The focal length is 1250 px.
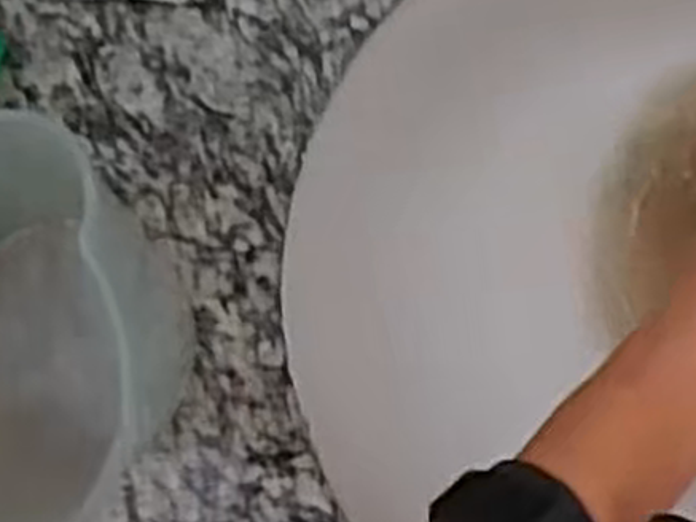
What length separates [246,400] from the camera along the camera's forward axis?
0.409 metres

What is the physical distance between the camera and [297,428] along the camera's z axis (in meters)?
0.411

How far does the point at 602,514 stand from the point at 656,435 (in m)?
0.032

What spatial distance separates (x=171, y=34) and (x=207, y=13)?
0.014m

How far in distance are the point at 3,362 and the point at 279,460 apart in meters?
0.097

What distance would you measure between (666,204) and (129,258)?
0.228m

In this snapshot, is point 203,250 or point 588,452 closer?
point 588,452

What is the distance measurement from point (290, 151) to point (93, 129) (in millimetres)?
65

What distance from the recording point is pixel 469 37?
563 millimetres

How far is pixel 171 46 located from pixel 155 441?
128 mm

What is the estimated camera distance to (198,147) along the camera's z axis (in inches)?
16.09

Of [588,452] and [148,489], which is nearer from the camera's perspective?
[588,452]

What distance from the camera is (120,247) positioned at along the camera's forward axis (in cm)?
40.2

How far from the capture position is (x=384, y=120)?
1.712ft

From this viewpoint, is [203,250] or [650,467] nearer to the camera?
[650,467]

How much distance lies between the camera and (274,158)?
407mm

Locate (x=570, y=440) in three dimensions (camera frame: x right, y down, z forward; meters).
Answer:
(0.066, 0.053, 0.368)

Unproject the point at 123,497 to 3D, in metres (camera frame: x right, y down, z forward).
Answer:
(-0.073, 0.077, 0.416)

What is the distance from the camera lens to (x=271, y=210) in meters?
0.409

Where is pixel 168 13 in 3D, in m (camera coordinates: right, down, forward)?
(-0.058, -0.080, 0.409)

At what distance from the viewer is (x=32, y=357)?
42.4 cm
